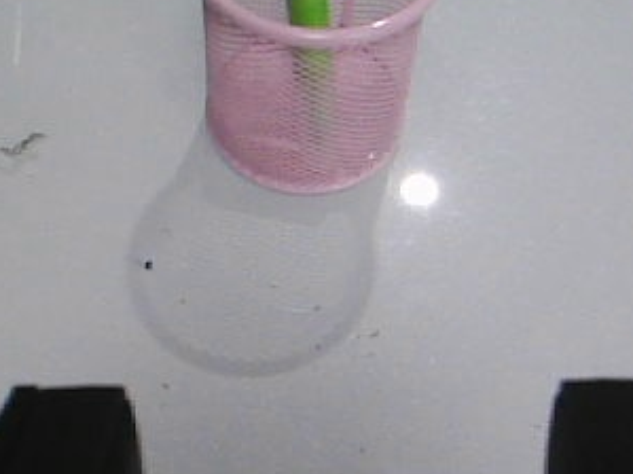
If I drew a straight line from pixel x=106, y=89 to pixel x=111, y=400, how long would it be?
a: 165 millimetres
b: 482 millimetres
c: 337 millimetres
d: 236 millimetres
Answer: c
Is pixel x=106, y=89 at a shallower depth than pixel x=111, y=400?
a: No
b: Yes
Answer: a
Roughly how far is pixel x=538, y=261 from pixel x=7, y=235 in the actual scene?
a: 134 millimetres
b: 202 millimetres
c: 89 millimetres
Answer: b
